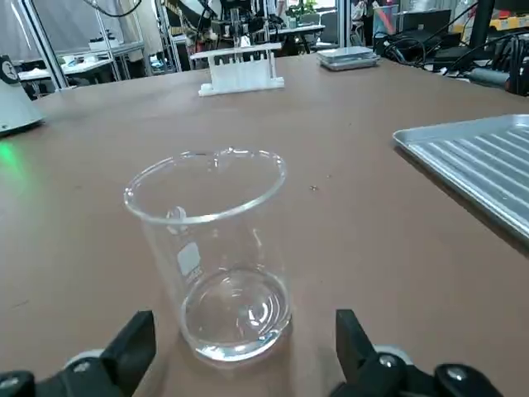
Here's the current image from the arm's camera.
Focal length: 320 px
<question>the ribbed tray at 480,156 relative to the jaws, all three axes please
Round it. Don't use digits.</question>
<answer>ten inches right, then three inches up, then eight inches forward</answer>
